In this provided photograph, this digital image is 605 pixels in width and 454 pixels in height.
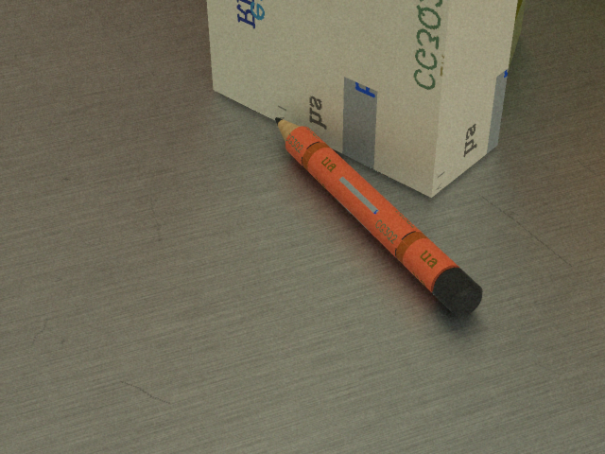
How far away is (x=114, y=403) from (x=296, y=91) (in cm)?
12.9

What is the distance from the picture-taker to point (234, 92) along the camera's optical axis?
0.363 m

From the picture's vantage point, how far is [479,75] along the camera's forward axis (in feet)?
1.021

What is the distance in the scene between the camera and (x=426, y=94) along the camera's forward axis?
301 mm

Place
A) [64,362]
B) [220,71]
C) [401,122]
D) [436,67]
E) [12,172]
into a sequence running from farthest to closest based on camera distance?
1. [220,71]
2. [12,172]
3. [401,122]
4. [436,67]
5. [64,362]

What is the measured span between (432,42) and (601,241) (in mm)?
79

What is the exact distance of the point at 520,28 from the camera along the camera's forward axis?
396 mm

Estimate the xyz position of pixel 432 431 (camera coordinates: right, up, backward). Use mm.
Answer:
(32, -50, -252)

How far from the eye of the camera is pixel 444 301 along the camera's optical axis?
0.280 meters

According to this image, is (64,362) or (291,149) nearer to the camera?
(64,362)

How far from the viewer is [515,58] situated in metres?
0.388

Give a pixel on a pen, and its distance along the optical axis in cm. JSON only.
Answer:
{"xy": [383, 220], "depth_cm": 29.9}

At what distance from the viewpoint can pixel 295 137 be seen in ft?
1.091

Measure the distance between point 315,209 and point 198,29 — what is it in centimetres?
12.3

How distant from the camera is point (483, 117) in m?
0.326

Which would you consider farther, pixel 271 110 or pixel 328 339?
pixel 271 110

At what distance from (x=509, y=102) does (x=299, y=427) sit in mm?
163

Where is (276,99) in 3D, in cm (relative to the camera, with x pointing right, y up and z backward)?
(-0.9, 4.3, -34.9)
